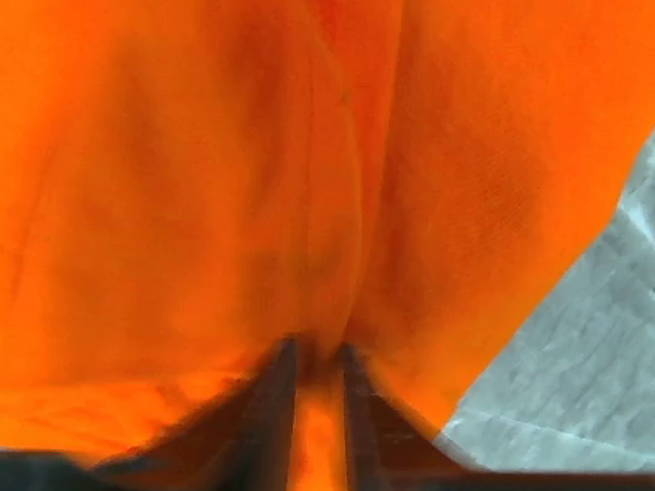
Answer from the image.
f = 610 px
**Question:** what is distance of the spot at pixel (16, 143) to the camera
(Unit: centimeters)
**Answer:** I'd say 14.3 cm.

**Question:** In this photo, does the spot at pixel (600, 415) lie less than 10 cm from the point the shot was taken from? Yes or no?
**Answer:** No

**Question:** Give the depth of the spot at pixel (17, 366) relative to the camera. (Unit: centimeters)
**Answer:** Estimated at 15.5 cm.

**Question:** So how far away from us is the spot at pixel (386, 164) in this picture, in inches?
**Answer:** It's about 5.7 in away.

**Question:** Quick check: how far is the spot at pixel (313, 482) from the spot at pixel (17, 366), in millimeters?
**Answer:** About 85 mm apart.

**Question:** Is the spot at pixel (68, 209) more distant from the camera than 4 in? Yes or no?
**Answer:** Yes

